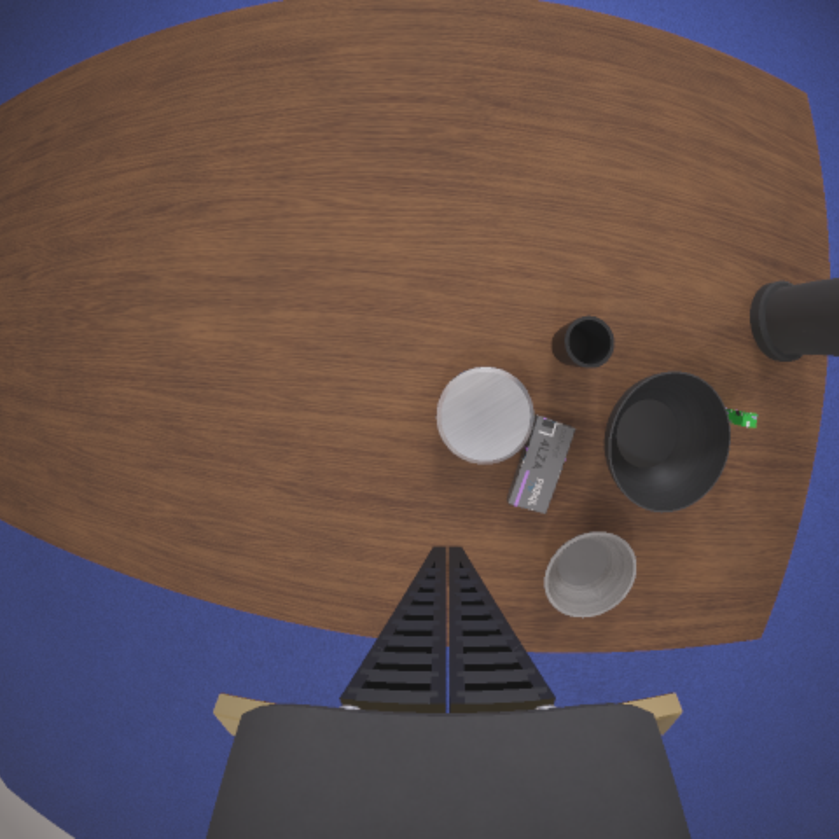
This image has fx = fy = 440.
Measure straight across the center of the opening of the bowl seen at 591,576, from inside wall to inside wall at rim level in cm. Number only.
9

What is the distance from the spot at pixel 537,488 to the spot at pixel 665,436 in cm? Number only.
14

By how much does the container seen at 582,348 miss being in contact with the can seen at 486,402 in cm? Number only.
4

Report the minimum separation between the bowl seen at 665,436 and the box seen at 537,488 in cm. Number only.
3

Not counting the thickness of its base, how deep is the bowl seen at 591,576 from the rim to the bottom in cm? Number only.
3

